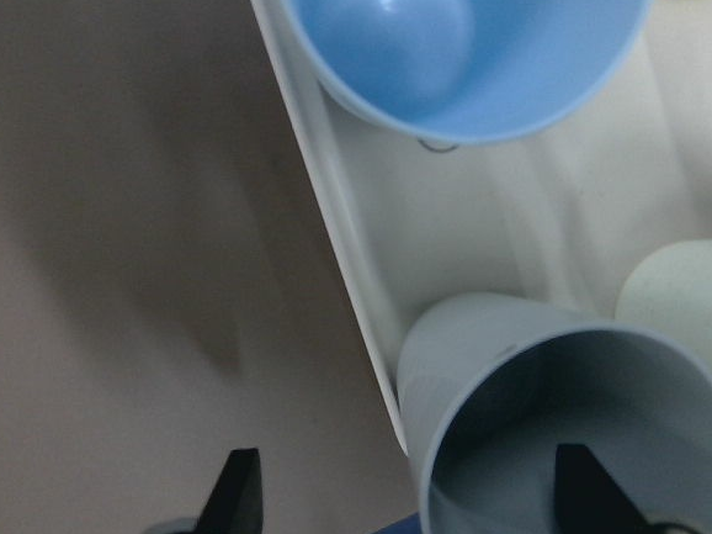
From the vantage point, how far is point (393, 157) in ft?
0.632

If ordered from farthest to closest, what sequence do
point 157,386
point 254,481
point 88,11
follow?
point 157,386, point 88,11, point 254,481

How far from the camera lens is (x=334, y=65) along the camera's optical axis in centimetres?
18.4

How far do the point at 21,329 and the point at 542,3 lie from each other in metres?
0.184

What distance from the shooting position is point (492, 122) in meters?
0.130

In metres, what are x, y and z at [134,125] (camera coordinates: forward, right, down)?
(0.181, -0.070, -0.045)

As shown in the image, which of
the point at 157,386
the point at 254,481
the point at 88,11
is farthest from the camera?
the point at 157,386

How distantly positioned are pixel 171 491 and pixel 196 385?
0.040 meters

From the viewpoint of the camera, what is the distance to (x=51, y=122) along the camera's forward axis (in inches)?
7.00

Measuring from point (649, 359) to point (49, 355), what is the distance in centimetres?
18.2

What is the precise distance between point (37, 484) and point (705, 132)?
0.872 feet

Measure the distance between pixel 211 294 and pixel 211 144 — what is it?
0.049 meters

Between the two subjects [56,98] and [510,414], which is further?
[510,414]

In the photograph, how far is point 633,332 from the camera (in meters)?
0.149

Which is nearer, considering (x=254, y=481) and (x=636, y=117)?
(x=254, y=481)

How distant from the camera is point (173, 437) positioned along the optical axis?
0.652 ft

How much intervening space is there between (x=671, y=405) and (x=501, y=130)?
0.287ft

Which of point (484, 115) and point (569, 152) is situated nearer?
point (484, 115)

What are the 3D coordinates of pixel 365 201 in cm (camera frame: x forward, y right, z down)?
(19.4, 0.3, -2.2)

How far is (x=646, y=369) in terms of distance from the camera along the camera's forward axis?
0.503 ft

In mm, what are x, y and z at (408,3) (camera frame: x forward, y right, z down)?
(183, 17, -85)

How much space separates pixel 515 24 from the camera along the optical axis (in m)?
0.159

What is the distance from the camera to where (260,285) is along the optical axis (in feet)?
0.638
